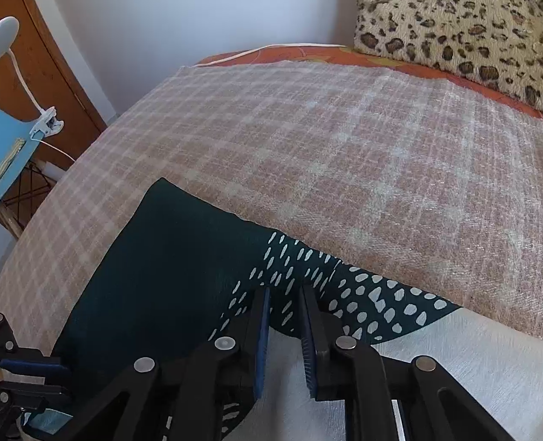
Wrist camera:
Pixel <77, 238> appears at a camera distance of 217 millimetres.
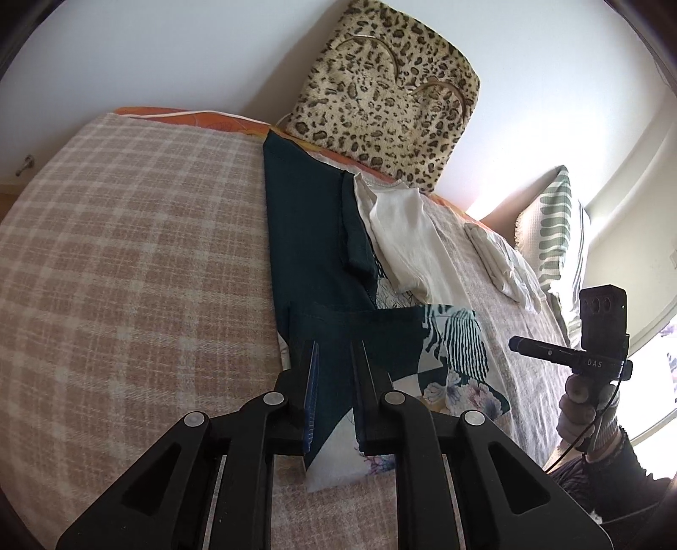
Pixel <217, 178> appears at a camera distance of 263 millimetres.
